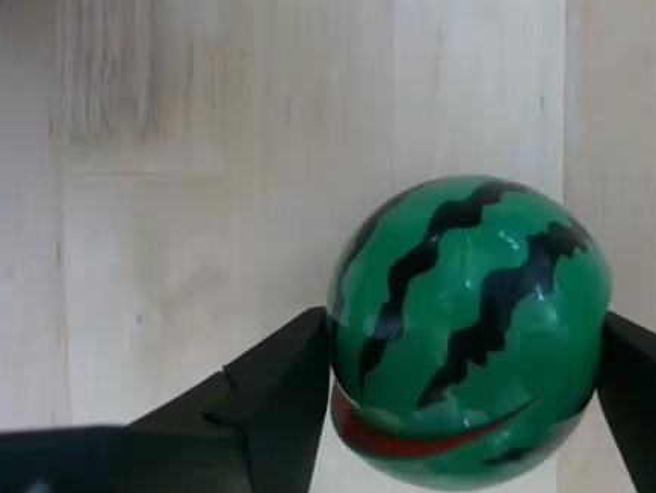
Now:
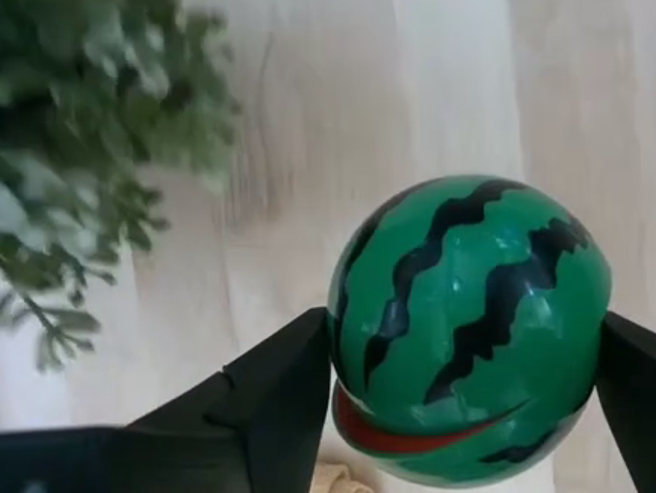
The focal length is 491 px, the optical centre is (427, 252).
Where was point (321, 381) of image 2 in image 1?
on the gripper
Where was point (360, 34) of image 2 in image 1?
out of view
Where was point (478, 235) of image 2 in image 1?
moved
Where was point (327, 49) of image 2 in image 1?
out of view
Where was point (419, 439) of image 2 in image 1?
moved
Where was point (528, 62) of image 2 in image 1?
out of view
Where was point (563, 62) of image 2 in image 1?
out of view
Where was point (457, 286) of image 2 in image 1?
moved
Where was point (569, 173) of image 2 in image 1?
[635, 110]
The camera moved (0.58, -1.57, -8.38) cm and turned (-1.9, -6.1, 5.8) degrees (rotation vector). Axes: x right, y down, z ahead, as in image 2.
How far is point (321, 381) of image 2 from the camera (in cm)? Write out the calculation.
In image 1: it moves with the camera, so can't triangulate
Depth by eye ≈ 8.9 cm
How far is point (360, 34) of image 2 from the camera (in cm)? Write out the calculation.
In image 1: out of view, so can't triangulate
Depth by eye ≈ 21.5 cm
